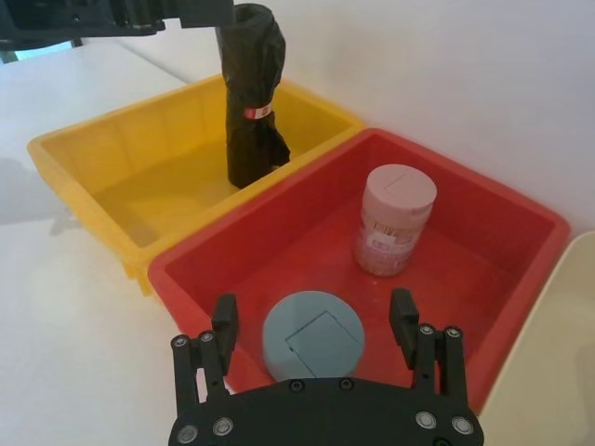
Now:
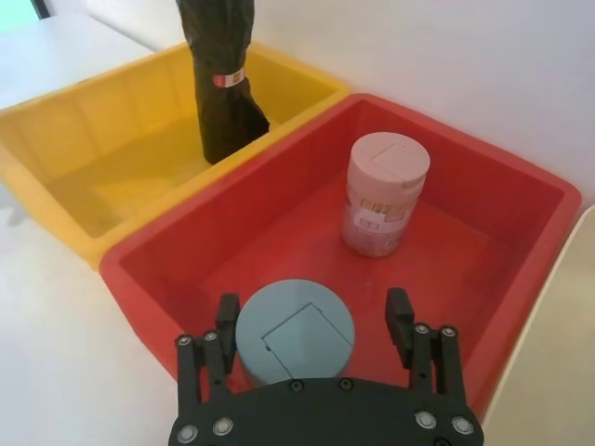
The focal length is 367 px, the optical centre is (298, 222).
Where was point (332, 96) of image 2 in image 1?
[348, 130]
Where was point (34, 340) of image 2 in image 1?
[75, 338]
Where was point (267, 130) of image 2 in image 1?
[288, 158]
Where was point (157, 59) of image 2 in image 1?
[190, 90]
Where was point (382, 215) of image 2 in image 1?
[393, 237]
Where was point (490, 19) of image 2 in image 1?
[490, 72]
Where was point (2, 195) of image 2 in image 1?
[45, 207]
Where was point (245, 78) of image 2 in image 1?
[272, 111]
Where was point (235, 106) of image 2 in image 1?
[261, 135]
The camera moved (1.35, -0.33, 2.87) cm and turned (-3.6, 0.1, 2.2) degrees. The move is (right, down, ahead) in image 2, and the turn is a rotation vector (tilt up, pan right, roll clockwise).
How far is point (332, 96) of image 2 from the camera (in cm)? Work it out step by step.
Same point in image 1: (348, 130)
Lens distortion: small
Without the rotation = (348, 130) rotated by (3.6, -0.1, -2.2) degrees = (344, 103)
Parallax in x = 344 − 332 = 12 px
Pixels from centre = 344 − 298 = 46 px
Depth = (focal length × move right − pixels from centre × move ahead) / parallax = (367 × 1.35 − 46 × 2.87) / 12 = (495.45 − 132.02) / 12 = 363.43 / 12 = 30.3 cm
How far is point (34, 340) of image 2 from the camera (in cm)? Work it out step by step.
Same point in image 1: (75, 338)
Lens distortion: small
Without the rotation = (75, 338) rotated by (3.6, -0.1, -2.2) degrees = (82, 321)
Parallax in x = 82 − 34 = 48 px
Pixels from centre = 82 − 298 = -216 px
Depth = (focal length × move right − pixels from centre × move ahead) / parallax = (367 × 1.35 − (-216) × 2.87) / 48 = (495.45 − (-619.92)) / 48 = 1115.37 / 48 = 23.2 cm
